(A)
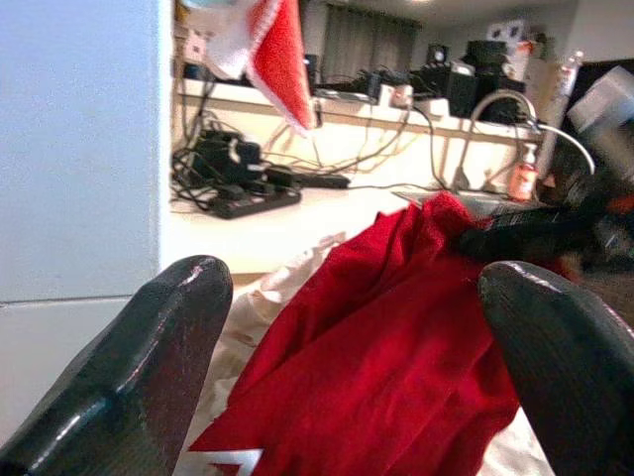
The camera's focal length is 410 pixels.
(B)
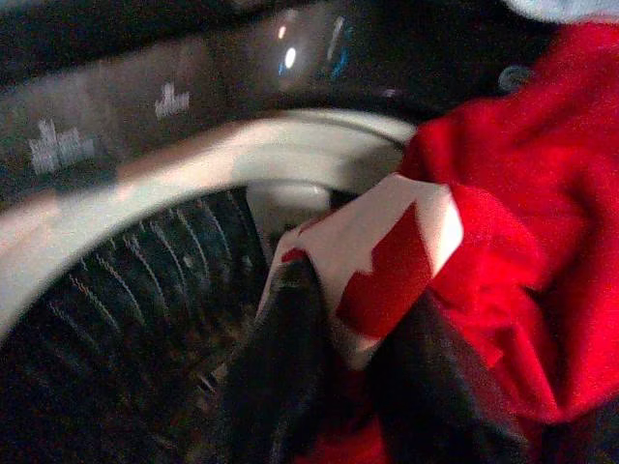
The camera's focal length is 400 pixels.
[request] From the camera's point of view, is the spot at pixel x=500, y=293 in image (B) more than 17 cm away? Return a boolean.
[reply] False
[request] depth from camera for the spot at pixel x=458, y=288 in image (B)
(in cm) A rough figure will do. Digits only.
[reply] 8
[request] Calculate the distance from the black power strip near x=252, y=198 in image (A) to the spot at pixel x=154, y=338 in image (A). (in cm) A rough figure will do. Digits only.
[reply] 72
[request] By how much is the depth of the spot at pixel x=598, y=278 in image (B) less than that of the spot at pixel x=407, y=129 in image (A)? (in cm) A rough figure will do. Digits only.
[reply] 103
